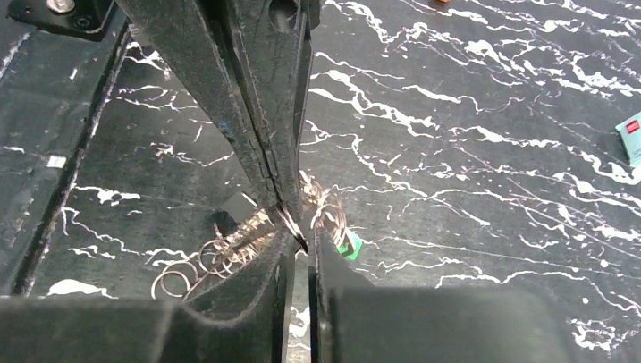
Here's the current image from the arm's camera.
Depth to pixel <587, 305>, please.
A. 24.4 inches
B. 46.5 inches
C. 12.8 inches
C. 12.8 inches
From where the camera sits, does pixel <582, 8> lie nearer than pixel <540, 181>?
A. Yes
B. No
B. No
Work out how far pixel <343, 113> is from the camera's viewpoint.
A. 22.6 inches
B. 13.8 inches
B. 13.8 inches
